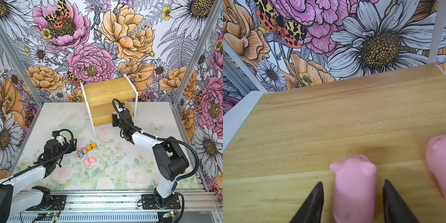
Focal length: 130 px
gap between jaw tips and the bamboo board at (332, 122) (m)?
The gap is 0.079m.

